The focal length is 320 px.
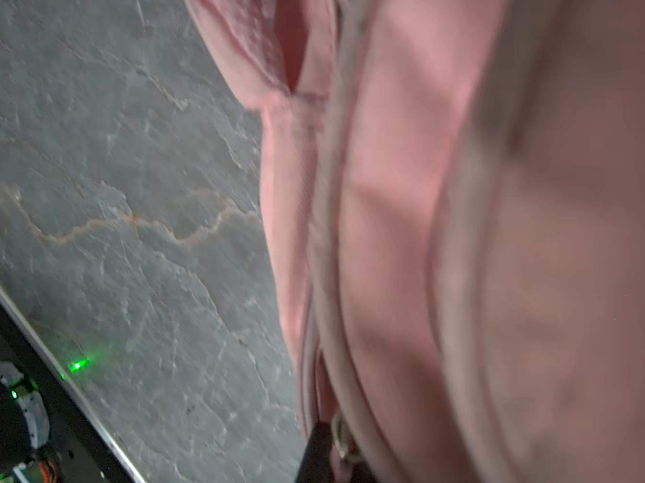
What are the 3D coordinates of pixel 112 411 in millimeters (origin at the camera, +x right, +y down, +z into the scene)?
(-133, 102, 214)

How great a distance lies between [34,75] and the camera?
198 mm

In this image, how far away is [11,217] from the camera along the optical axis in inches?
8.88

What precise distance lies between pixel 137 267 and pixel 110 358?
2.51 inches

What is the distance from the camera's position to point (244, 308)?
162 millimetres

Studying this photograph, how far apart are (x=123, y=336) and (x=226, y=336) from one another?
0.07m

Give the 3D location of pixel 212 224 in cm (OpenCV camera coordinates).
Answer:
(-5.3, -0.7, 16.3)

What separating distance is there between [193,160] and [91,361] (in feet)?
0.48

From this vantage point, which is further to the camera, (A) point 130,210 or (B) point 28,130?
(B) point 28,130

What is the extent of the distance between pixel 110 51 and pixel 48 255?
125mm

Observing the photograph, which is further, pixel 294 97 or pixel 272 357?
pixel 272 357

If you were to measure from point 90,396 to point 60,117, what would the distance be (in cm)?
16.2

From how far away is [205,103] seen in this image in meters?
0.16

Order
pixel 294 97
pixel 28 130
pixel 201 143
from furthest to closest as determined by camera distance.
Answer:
pixel 28 130
pixel 201 143
pixel 294 97

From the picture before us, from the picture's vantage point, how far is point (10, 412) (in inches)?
8.40

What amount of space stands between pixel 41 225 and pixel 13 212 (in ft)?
0.09

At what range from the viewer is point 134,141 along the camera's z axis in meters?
0.18

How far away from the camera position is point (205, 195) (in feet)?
0.53

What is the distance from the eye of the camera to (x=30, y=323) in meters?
0.23

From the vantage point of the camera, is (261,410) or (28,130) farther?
(28,130)

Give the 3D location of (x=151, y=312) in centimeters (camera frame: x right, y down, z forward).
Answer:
(-9.5, 3.8, 18.8)

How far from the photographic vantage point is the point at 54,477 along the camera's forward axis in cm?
22.5

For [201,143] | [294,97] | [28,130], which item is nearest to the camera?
[294,97]
